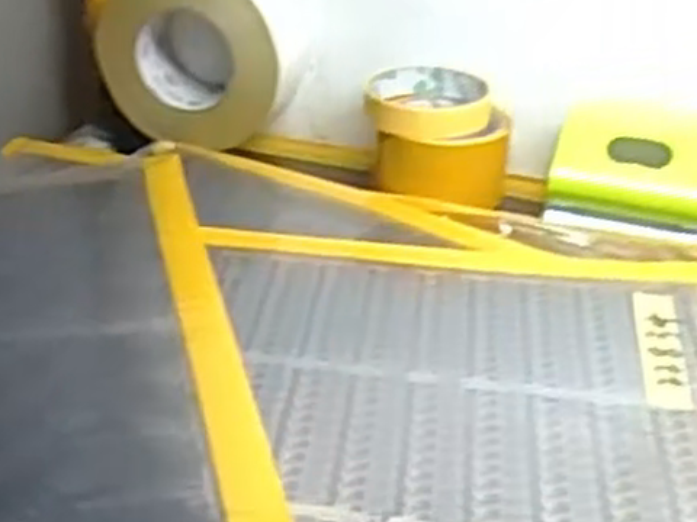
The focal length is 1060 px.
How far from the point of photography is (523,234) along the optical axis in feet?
2.286

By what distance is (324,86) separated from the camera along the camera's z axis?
0.809 metres

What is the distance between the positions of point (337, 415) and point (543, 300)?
166 millimetres

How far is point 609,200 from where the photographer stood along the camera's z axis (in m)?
0.704

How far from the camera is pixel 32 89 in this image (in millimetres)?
963

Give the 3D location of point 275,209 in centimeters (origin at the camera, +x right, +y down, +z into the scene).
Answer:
(-5.0, -3.5, 72.4)

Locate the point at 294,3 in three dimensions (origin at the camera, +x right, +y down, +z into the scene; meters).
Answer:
(-0.041, -0.189, 0.784)

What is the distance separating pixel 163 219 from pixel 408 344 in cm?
19.2

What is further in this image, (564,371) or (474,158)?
(474,158)

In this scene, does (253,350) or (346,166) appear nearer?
(253,350)

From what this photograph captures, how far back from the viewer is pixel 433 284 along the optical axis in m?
0.631

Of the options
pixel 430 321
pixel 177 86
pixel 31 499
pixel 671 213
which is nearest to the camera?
pixel 31 499

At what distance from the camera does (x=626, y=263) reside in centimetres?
68.7

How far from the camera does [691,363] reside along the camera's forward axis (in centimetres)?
57.5

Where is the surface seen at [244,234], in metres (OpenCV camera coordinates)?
(-0.066, -0.017, 0.672)

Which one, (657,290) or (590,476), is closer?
(590,476)

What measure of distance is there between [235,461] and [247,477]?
0.012 metres

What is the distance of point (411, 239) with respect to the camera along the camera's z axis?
0.707 metres

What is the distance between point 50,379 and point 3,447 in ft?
0.180

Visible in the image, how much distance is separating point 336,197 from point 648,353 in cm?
23.8

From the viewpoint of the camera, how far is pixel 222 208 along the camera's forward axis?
72.4 cm

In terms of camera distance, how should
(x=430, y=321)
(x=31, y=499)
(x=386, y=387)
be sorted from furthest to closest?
1. (x=430, y=321)
2. (x=386, y=387)
3. (x=31, y=499)

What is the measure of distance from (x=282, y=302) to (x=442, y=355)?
99mm
